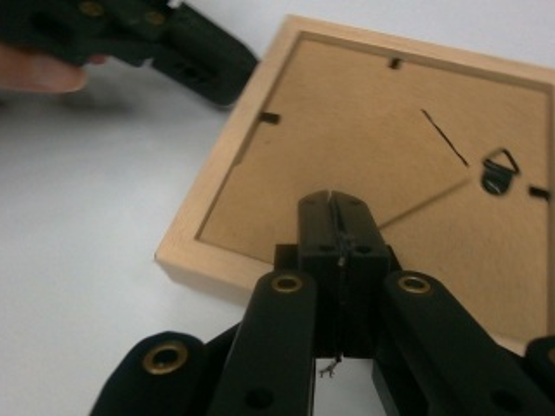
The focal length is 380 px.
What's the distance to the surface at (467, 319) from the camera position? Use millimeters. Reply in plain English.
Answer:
The distance between the lens and the surface at (467, 319) is 59 millimeters.
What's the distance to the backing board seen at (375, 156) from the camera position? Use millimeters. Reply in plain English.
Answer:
The distance between the lens and the backing board seen at (375, 156) is 113 millimeters.
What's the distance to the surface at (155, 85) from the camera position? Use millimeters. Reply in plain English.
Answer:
The distance between the lens and the surface at (155, 85) is 185 millimeters.
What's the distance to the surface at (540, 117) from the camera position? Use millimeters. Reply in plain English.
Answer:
The distance between the lens and the surface at (540, 117) is 136 millimeters.
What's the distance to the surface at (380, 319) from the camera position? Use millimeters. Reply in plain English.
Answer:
The distance between the lens and the surface at (380, 319) is 72 millimeters.
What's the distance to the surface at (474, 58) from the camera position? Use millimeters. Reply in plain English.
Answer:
The distance between the lens and the surface at (474, 58) is 147 millimeters.
